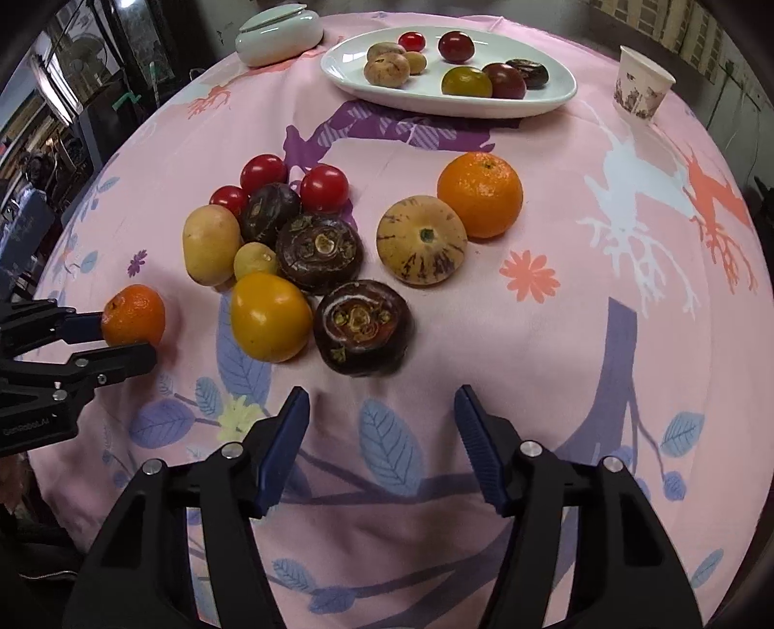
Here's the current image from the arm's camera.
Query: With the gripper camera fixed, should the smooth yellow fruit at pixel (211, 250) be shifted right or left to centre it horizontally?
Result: right
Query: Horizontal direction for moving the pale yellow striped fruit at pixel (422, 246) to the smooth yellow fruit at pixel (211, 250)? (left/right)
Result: left
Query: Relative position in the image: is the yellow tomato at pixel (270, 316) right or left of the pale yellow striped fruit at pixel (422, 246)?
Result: left
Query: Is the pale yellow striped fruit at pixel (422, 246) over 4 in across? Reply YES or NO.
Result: NO
